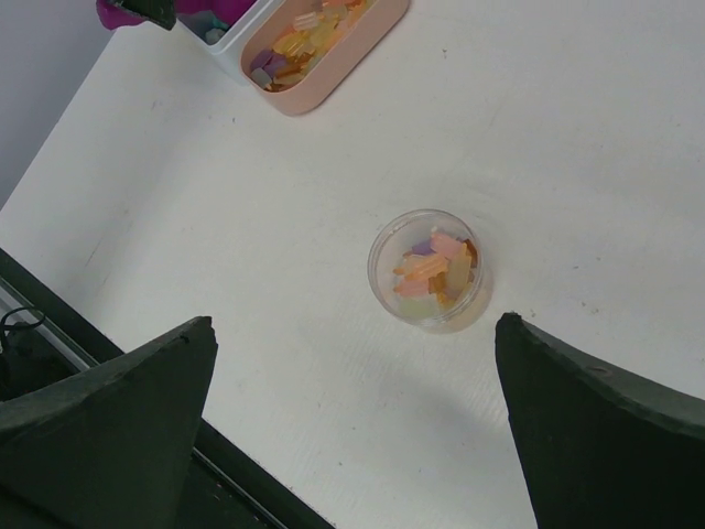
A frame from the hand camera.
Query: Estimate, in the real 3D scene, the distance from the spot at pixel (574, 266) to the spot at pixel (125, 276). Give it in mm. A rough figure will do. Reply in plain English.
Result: Straight-line distance, the spot at pixel (574, 266) to the spot at pixel (125, 276): 448 millimeters.
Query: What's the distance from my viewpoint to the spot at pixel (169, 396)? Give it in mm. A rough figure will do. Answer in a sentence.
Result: From the lens, the spot at pixel (169, 396) is about 112 millimeters away.
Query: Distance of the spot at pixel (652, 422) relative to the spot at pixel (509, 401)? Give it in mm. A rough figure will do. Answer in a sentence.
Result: The Euclidean distance from the spot at pixel (509, 401) to the spot at pixel (652, 422) measures 68 millimeters.
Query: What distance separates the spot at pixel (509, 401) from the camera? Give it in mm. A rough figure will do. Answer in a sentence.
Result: From the lens, the spot at pixel (509, 401) is about 135 millimeters away.
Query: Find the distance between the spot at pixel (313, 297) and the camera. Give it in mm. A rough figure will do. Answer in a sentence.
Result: The spot at pixel (313, 297) sits 426 millimeters from the camera.
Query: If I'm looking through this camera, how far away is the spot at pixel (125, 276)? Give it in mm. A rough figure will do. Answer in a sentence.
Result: The camera is separated from the spot at pixel (125, 276) by 521 millimeters.
